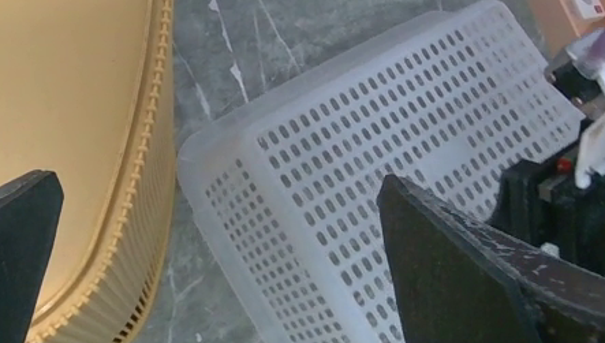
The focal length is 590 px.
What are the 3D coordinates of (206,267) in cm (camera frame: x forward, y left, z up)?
(50.0, 8.1, -8.0)

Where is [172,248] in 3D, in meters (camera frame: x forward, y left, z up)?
(0.494, 0.109, -0.064)

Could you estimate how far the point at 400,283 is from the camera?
0.452 ft

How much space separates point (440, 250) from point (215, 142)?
1.337 ft

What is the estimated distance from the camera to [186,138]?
1.706ft

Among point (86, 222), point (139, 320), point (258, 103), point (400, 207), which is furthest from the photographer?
point (258, 103)

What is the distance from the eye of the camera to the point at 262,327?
1.620 ft

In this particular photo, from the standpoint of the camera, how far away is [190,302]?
0.488 m

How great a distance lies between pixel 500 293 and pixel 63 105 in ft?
0.538

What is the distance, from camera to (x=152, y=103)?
0.210 metres

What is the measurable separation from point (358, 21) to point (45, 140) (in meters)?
0.451

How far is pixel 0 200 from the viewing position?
0.111m

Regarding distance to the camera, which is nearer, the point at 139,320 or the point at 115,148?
the point at 115,148

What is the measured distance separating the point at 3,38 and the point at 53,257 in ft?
0.270

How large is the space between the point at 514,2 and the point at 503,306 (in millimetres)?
638

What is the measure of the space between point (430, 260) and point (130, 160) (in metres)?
0.122

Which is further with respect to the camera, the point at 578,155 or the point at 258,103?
the point at 258,103

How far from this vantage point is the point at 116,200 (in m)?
0.200

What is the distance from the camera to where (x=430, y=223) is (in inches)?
4.70

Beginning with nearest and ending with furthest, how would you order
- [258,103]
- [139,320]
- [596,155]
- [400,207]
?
[400,207]
[596,155]
[139,320]
[258,103]

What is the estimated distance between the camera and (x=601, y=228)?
33.8 centimetres

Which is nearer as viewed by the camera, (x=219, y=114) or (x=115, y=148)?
(x=115, y=148)

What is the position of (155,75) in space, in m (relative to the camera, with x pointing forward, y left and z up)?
(0.213, 0.055, 0.035)
